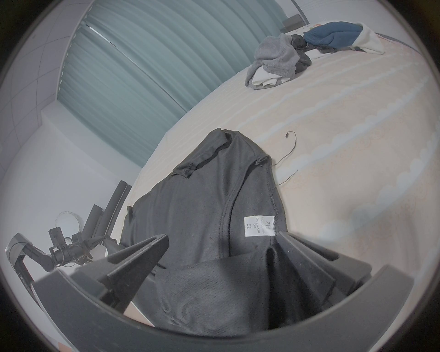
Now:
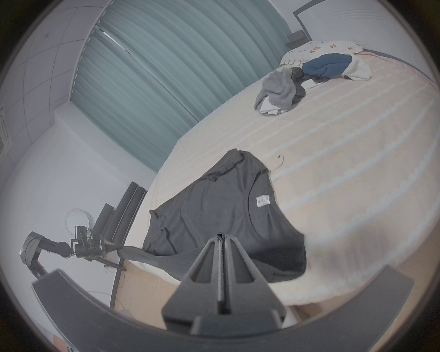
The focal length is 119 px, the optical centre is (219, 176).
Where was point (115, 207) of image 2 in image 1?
[103, 208]
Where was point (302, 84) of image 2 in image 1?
[305, 53]
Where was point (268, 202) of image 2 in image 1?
[272, 228]
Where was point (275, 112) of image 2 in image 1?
[273, 82]
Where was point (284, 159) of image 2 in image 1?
[297, 139]
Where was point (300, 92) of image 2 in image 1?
[305, 59]
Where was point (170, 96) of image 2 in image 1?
[157, 87]
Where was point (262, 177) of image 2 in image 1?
[259, 173]
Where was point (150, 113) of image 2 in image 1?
[136, 106]
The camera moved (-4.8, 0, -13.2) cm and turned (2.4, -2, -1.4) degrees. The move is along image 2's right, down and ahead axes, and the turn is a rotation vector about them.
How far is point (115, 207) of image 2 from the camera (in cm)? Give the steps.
In image 1: (103, 208)
Lens distortion: too large to triangulate
Depth ≈ 162.7 cm
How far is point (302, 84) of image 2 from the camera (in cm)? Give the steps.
In image 1: (305, 53)
Lens distortion: too large to triangulate
Depth ≈ 36.0 cm
